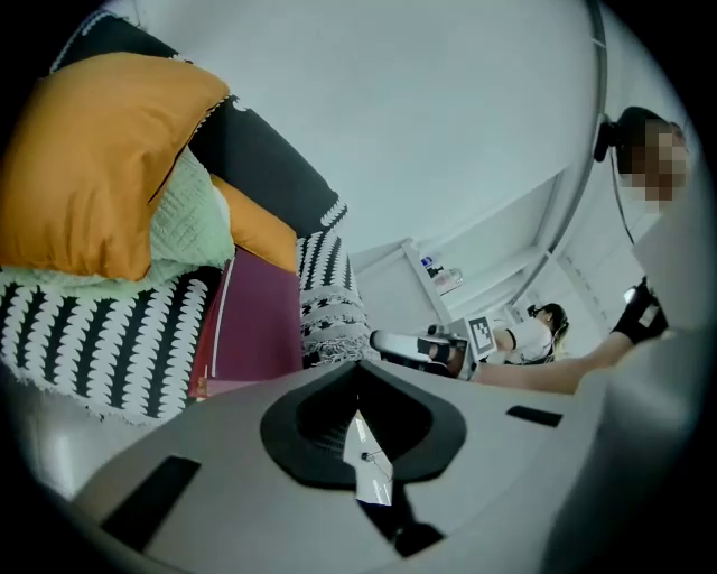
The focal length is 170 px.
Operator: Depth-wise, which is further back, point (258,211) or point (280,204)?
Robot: point (280,204)
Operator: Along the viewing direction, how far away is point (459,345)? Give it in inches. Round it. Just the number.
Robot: 8
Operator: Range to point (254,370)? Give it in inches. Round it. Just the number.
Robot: 9
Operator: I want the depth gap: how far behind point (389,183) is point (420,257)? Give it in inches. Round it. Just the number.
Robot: 14
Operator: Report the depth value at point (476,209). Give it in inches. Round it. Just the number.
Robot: 34
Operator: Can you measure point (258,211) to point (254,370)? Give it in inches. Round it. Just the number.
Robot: 16
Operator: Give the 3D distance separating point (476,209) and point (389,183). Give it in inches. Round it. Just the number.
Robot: 25
